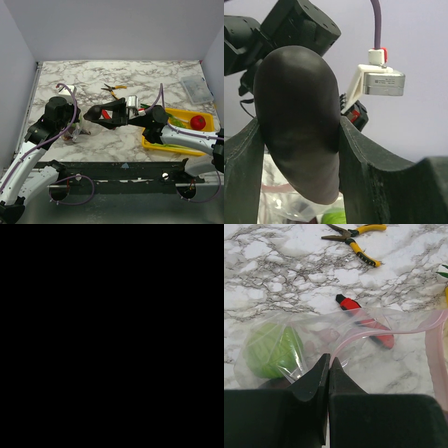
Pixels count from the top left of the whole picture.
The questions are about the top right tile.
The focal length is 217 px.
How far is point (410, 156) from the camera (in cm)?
78.8
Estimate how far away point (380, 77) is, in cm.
22.2
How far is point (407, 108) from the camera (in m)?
0.71
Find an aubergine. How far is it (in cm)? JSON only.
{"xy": [295, 97], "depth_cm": 10.1}
